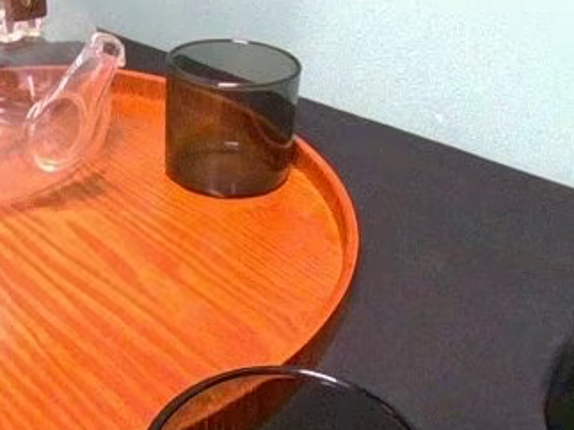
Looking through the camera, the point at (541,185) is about 421mm away.
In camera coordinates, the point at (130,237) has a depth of 315mm.
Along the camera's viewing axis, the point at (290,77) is 339mm out.
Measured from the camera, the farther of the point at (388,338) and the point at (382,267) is the point at (382,267).
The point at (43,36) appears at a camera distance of 305mm.
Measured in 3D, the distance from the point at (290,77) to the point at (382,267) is 99mm.
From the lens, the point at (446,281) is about 319mm away.
